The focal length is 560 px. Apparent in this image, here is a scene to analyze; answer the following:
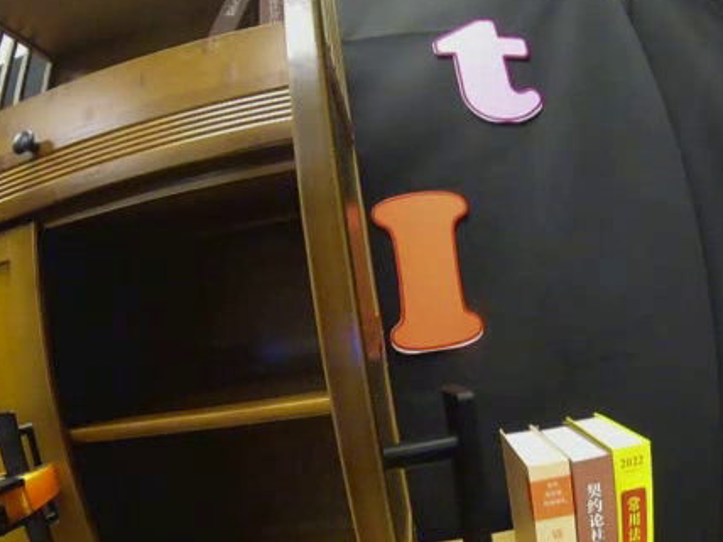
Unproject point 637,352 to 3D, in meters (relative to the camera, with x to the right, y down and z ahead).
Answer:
(0.494, 0.150, 0.866)

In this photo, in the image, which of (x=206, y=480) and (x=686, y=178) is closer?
(x=206, y=480)

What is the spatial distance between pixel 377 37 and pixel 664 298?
2.611 feet

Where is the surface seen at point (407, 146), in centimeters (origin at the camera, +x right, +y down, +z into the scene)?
(7.8, -25.7, 94.6)

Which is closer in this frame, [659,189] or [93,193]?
[93,193]

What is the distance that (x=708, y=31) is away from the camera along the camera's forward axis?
0.886 metres

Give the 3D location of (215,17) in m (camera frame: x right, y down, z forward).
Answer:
(-0.260, -0.513, 0.829)

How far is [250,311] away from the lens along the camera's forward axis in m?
0.712

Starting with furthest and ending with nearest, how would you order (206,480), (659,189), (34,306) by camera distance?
(659,189) → (206,480) → (34,306)

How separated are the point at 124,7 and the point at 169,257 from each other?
1.651 feet

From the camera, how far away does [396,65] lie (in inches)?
38.76

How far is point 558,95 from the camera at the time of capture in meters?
0.970

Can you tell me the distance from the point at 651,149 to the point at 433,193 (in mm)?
467

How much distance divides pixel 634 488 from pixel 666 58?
3.639ft

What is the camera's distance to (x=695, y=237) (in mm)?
908

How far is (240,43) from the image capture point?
40.0cm

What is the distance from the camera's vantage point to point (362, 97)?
0.968m

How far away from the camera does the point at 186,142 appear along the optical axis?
38.0 centimetres

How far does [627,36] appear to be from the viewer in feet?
3.312

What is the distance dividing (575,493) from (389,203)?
0.661 meters

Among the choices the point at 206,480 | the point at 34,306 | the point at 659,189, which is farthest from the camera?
the point at 659,189

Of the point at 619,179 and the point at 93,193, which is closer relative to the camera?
the point at 93,193

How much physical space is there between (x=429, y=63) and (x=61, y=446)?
95.2 cm
